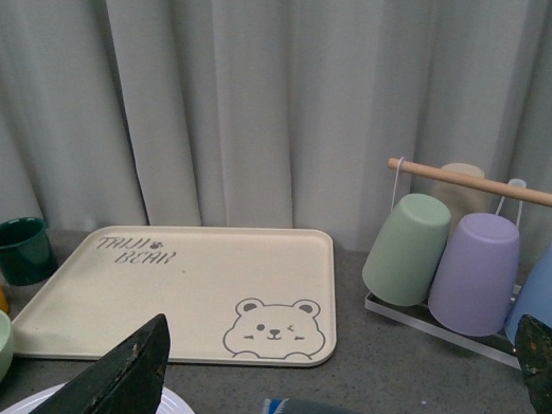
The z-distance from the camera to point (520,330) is 4 in.
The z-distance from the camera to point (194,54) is 22 in.
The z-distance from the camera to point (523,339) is 4 in.
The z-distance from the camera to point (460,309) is 16 in.
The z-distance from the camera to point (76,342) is 19 in.
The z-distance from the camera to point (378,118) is 21 in.
